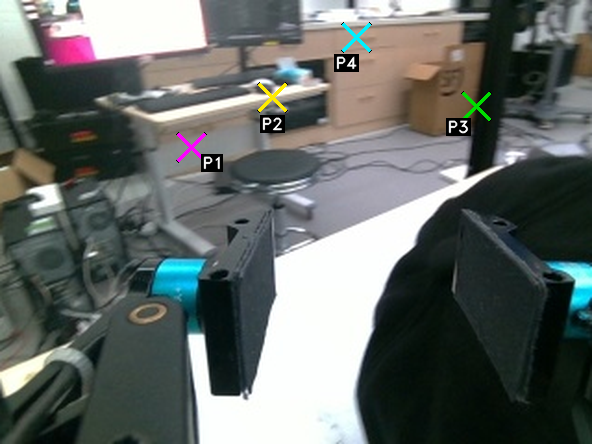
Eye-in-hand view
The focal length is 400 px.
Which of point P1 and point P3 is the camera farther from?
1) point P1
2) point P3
1
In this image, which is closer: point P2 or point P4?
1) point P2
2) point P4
1
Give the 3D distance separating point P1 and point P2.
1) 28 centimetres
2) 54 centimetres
2
